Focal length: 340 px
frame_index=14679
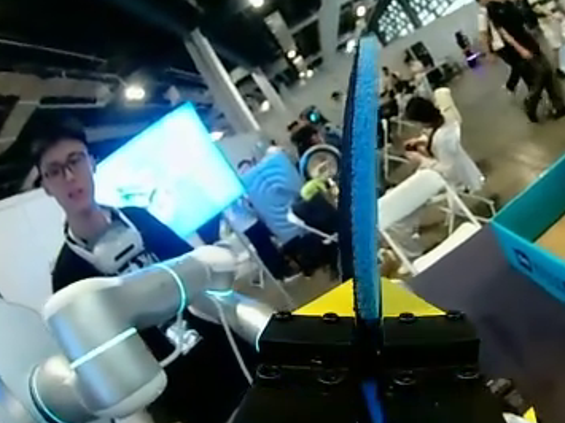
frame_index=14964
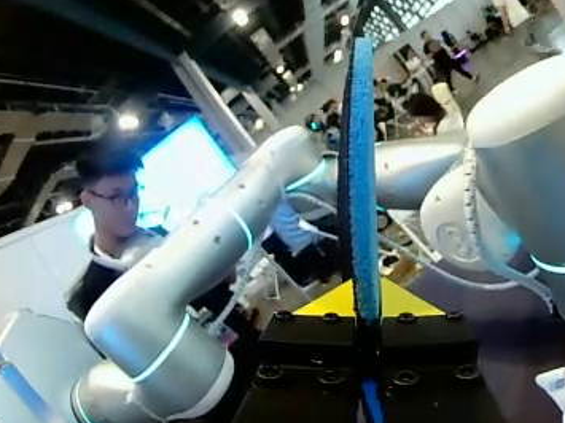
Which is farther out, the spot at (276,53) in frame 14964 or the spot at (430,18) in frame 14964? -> The spot at (276,53) in frame 14964.
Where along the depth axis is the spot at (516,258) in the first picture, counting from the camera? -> 0.59m.
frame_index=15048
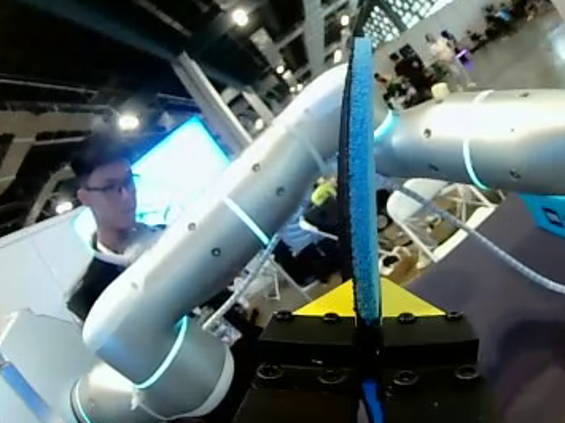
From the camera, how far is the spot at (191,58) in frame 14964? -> 6.67m.
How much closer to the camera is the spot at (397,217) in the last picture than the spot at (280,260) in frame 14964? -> 2.17m.
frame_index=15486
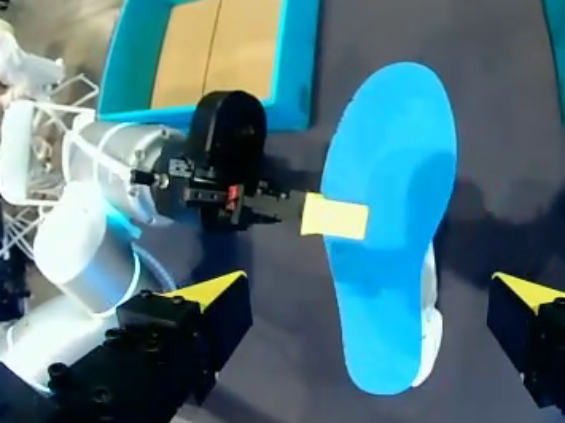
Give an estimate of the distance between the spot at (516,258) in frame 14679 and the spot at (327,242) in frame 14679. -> 2.45m.
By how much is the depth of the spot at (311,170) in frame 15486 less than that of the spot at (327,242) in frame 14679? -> 2.51m.
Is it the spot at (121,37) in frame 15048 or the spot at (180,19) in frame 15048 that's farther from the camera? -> The spot at (180,19) in frame 15048.
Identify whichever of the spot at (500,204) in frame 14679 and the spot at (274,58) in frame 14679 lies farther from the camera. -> The spot at (274,58) in frame 14679.
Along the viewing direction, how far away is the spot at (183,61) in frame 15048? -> 6.51m.
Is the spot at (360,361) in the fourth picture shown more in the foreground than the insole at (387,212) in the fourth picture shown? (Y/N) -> N.
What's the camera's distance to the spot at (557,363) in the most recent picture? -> 0.06m.
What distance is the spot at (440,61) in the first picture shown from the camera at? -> 5.83m.
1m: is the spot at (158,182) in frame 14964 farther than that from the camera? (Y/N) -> Y.
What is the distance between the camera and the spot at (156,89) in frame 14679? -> 6.33m.
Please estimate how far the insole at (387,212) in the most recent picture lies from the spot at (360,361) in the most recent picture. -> 0.12m.
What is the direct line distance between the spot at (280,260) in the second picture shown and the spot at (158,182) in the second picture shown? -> 2.23m.
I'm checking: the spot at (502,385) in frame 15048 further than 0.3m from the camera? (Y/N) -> Y.
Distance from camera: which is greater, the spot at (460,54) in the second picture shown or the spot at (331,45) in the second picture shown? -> The spot at (331,45) in the second picture shown.
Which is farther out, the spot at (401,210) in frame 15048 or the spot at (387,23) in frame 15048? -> The spot at (387,23) in frame 15048.
